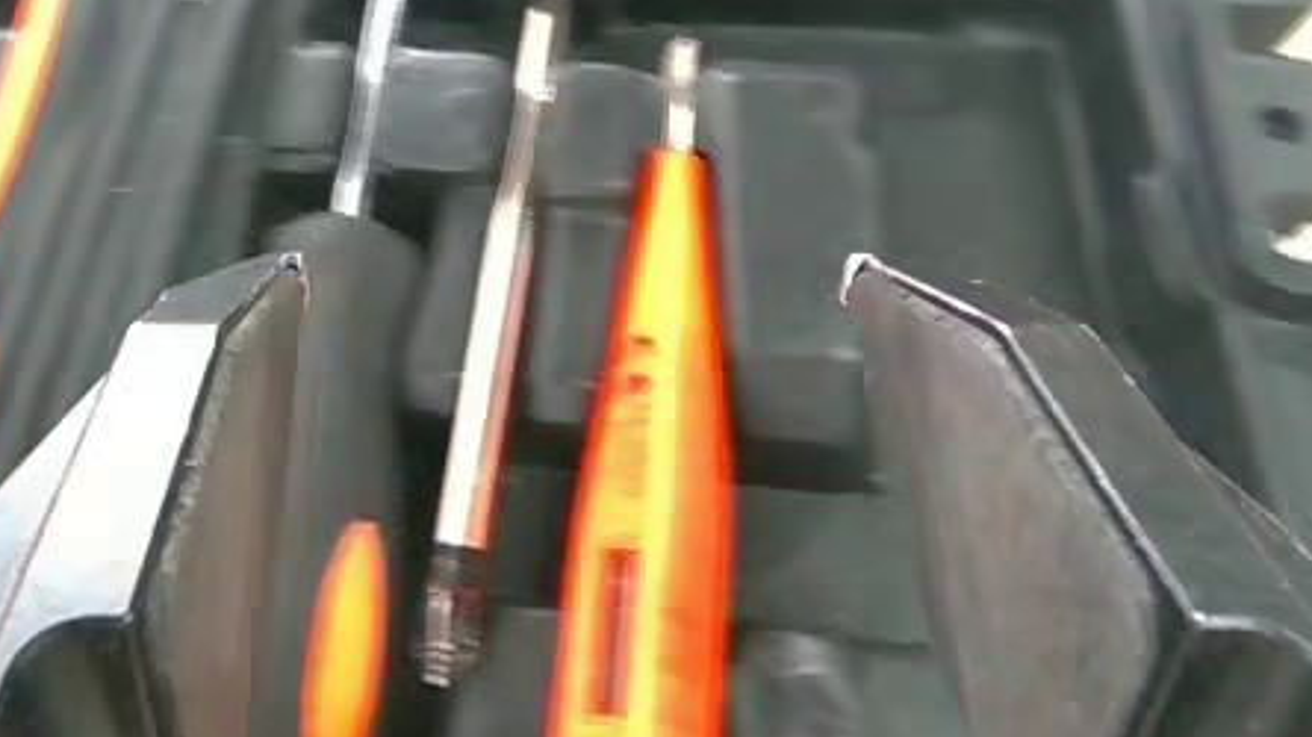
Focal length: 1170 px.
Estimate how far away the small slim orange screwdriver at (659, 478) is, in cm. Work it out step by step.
Real size ≈ 1.7 cm
Endpoints: (581, 474), (734, 483)
Apparent size = sqrt((734 - 581)^2 + (483 - 474)^2) = 153 px
Depth = focal length * real size / apparent size = 1170 * 1.7 / 153 = 13.0 cm
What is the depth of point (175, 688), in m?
0.070
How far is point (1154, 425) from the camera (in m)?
0.093
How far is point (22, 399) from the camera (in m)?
0.137
